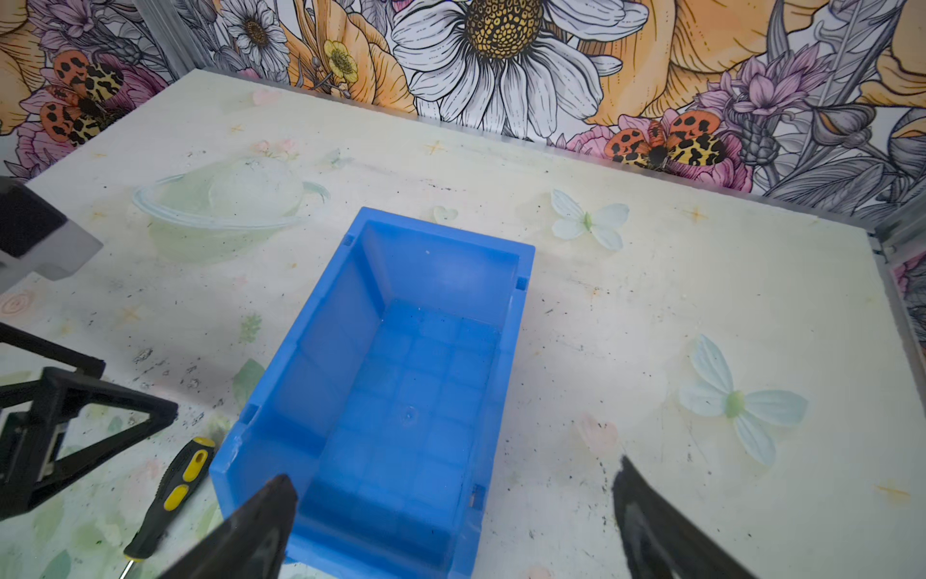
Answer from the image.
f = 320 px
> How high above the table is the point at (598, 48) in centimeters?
It's 11.7 centimetres up.
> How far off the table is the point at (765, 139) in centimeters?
Its height is 5.5 centimetres.
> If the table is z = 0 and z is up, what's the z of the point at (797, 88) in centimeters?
Its height is 11.2 centimetres.
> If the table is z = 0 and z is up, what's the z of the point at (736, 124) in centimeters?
Its height is 6.5 centimetres.
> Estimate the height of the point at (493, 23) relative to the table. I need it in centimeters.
Its height is 12.5 centimetres.
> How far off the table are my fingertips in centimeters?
The drop is 20.7 centimetres.
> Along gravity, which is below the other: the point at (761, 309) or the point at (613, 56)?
The point at (761, 309) is lower.
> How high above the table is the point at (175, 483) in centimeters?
Its height is 2.2 centimetres.
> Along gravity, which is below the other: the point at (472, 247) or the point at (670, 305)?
It's the point at (670, 305).
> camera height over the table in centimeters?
The camera is at 31.4 centimetres.
